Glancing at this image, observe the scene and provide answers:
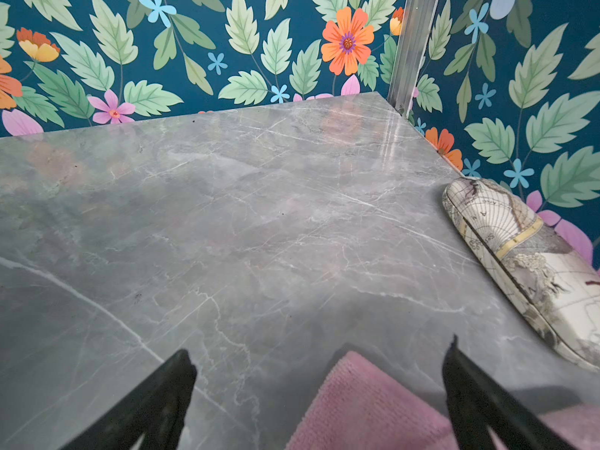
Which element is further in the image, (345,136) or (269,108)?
(269,108)

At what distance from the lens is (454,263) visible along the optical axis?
215mm

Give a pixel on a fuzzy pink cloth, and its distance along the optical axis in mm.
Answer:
(366, 400), 147 mm

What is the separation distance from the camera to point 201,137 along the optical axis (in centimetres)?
35.9

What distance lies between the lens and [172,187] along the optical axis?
0.949ft

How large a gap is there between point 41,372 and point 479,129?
478mm

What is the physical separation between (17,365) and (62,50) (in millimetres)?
357

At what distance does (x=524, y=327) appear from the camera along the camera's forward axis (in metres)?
0.178

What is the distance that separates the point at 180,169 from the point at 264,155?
103mm

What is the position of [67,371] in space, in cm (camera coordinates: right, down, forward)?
(-15.0, 8.8, 17.1)

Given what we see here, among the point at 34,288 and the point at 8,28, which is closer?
the point at 34,288

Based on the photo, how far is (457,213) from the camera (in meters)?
0.223

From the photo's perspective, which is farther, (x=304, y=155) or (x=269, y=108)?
(x=269, y=108)

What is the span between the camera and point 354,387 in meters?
0.152

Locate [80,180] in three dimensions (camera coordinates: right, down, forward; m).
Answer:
(-0.256, -0.049, 0.302)

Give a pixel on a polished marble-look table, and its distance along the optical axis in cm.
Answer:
(210, 234), 24.2 cm

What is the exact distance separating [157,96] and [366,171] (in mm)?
330

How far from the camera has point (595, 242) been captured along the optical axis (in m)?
0.226

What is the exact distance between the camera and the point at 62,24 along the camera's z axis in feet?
1.040
